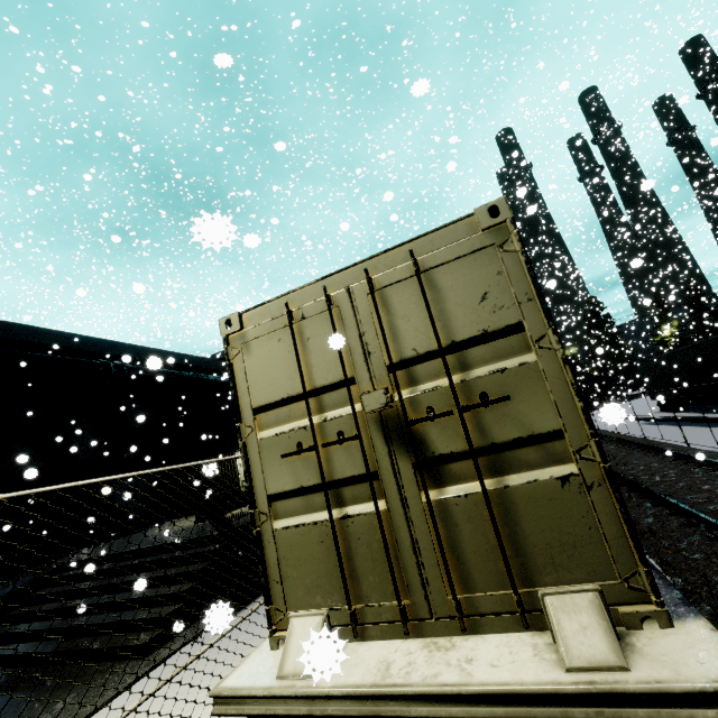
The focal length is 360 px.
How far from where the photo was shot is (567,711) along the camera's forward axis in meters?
1.65

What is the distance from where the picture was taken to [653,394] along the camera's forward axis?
1001 inches

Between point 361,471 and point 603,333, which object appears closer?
point 361,471

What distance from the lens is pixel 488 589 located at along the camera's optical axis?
87.9 inches

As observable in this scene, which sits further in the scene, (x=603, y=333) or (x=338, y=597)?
(x=603, y=333)

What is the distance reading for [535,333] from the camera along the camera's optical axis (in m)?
2.31

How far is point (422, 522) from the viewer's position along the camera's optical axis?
2420mm

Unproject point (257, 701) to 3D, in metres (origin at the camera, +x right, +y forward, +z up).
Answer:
(-0.63, 2.21, -2.11)

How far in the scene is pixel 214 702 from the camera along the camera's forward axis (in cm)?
232

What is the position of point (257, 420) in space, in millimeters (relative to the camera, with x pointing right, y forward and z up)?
(-866, 3062, -522)

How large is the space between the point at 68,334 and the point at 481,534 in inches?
774

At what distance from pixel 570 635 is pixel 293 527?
72.8 inches

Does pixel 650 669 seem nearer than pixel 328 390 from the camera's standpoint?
Yes

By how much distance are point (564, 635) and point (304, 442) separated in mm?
1941

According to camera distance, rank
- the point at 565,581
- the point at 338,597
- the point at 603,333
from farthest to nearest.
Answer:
the point at 603,333 > the point at 338,597 > the point at 565,581

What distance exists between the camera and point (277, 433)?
2.94 m

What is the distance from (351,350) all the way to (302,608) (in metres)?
1.95

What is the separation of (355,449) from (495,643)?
1.41m

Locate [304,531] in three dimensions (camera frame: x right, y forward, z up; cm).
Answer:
(-41, 274, -131)

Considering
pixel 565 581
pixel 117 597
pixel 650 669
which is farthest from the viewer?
pixel 117 597

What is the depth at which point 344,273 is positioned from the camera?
114 inches

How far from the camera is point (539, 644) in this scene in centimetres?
199

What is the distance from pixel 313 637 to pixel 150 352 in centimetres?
2181
